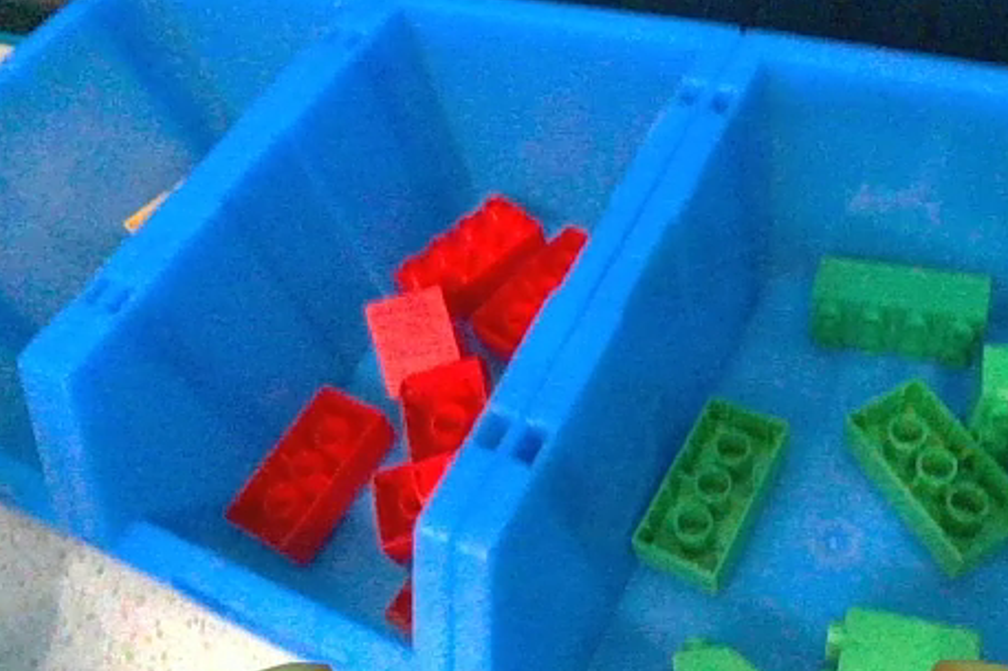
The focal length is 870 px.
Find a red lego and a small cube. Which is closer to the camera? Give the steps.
Red lego: at (309, 478), depth: about 32.5 cm
Small cube: at (881, 654), depth: about 24.9 cm
Comparison: 24.9 < 32.5
Closer to the camera: small cube
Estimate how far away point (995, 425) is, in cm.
28.1
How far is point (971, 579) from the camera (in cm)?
28.7
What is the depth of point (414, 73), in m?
0.350
